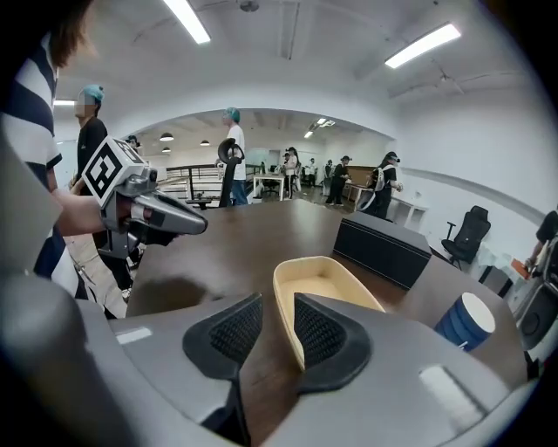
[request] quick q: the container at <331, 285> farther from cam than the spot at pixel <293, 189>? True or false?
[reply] false
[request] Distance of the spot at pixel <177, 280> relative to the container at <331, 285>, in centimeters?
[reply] Somewhere around 29.4 centimeters.
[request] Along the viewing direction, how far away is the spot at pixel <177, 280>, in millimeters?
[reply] Looks like 207 millimeters.
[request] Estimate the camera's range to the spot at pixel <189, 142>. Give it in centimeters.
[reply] Its depth is about 366.5 centimeters.
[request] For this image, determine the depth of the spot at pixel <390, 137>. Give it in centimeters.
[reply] The depth is 262.3 centimeters.
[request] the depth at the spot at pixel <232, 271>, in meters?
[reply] 0.255 meters or so.
